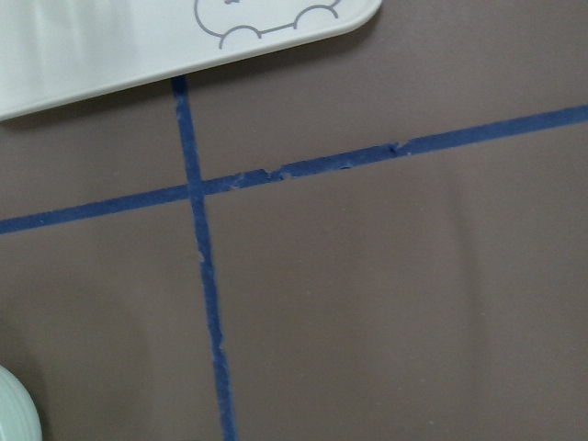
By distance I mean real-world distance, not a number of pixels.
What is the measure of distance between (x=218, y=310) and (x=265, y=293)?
34 mm

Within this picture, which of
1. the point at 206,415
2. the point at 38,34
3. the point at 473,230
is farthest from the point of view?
the point at 38,34

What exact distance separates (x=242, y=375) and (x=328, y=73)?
202 millimetres

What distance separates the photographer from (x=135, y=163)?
0.29 metres

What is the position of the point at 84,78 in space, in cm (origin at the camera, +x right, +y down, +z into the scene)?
(-14.6, -9.7, 29.4)

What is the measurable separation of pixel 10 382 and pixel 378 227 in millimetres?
249

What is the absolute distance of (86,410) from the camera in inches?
11.33

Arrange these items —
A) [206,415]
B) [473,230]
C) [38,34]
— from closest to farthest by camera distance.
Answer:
[473,230]
[206,415]
[38,34]

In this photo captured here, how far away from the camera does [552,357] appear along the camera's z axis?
246mm

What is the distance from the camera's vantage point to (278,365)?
270 millimetres

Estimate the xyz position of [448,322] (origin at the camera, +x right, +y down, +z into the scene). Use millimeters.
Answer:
(92, 62, 255)

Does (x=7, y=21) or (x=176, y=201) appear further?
(x=7, y=21)

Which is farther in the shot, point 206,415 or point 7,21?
point 7,21

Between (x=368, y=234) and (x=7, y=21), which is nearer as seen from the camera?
(x=368, y=234)

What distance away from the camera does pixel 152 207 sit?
28.7cm

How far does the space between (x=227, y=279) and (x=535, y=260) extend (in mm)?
188

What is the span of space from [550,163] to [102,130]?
0.29 metres

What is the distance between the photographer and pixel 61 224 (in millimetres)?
296

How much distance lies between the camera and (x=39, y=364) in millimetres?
295

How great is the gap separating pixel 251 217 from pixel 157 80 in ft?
0.36

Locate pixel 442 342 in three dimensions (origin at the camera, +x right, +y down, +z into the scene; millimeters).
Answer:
(89, 74, 255)

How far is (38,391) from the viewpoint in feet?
0.96

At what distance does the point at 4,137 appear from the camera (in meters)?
0.31
